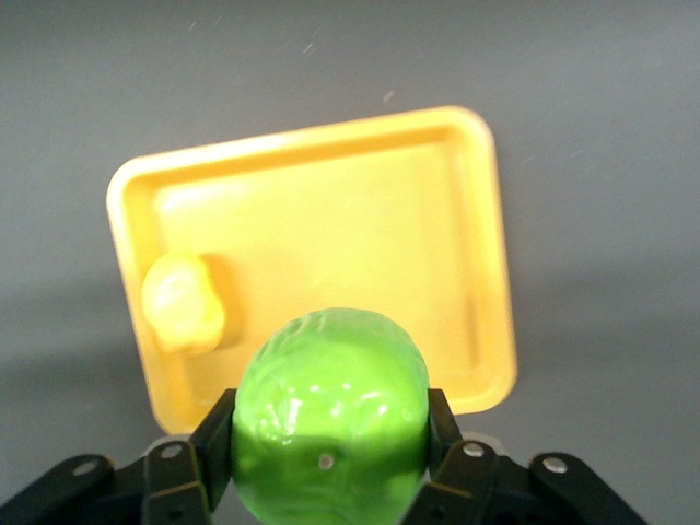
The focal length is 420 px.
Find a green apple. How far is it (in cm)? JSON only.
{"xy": [328, 416], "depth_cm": 11.3}
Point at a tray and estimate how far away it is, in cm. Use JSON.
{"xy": [362, 230], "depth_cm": 38.2}
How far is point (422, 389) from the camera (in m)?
0.13
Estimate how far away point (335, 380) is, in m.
0.12
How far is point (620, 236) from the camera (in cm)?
37.6
